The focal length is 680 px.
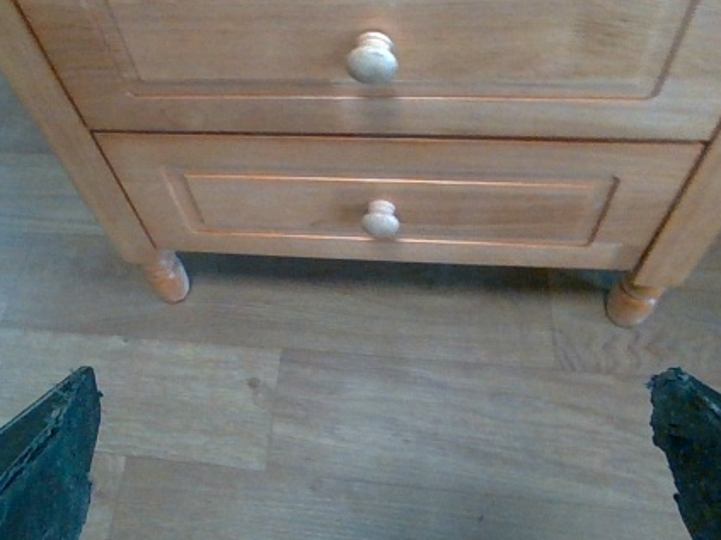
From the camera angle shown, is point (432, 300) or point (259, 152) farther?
point (432, 300)

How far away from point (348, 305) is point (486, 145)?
269 mm

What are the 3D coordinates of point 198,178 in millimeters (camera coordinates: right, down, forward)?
(-110, -63, 453)

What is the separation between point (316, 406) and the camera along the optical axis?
0.588 meters

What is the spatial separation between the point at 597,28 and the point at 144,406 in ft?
1.545

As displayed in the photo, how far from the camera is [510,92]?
363 mm

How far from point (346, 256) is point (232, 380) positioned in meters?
0.166

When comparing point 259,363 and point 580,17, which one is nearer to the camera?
point 580,17

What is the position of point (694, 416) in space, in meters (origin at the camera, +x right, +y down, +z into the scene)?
(0.044, 0.019, 0.094)

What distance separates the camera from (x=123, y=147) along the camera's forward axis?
0.431m

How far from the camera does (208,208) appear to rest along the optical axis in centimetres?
48.7

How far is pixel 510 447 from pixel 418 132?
11.51 inches

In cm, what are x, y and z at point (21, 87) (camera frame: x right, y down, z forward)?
(-20.3, -10.9, 38.6)

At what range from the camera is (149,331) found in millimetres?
633

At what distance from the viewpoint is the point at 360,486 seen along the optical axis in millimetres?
553

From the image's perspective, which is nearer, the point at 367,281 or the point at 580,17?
the point at 580,17

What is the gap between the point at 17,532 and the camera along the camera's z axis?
0.249 feet

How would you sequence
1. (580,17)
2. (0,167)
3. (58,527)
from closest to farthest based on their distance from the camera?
(58,527)
(580,17)
(0,167)

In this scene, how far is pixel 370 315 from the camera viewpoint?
627 millimetres

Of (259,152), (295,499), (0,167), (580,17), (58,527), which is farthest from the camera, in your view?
(0,167)

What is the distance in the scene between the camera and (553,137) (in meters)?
0.390

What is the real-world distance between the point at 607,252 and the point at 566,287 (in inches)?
5.30

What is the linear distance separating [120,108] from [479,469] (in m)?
0.385
